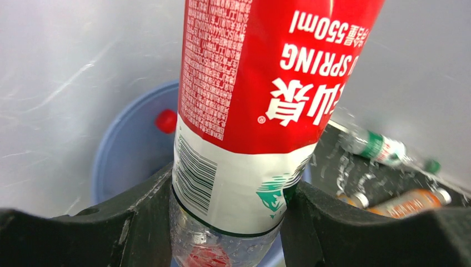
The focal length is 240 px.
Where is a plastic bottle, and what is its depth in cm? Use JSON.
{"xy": [362, 142], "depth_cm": 54.3}
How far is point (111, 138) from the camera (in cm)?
28.0
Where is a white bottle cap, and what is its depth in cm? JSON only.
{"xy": [440, 191], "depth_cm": 53.7}
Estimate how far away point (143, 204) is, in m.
0.082
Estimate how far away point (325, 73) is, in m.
0.067
